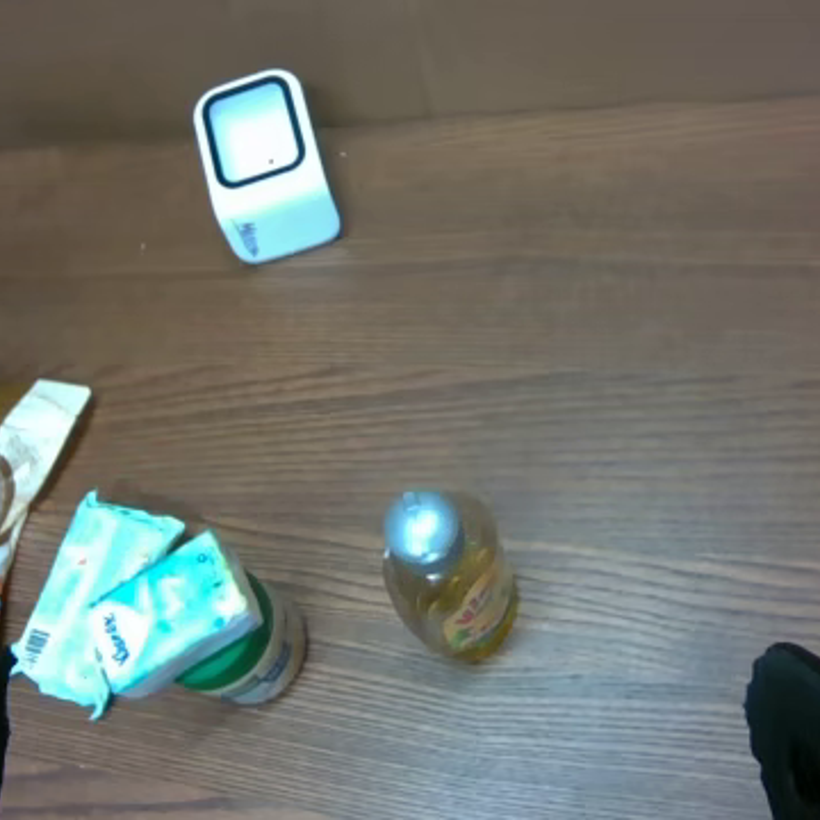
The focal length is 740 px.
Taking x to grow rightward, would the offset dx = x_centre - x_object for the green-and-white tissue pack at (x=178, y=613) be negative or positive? Positive
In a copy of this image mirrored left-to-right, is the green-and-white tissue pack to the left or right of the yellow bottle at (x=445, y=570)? Right
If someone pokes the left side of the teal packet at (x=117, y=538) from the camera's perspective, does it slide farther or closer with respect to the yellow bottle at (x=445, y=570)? Closer
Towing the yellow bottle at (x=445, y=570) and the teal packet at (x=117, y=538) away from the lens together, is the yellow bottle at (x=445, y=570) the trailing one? Yes
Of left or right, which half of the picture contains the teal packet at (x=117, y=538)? Left
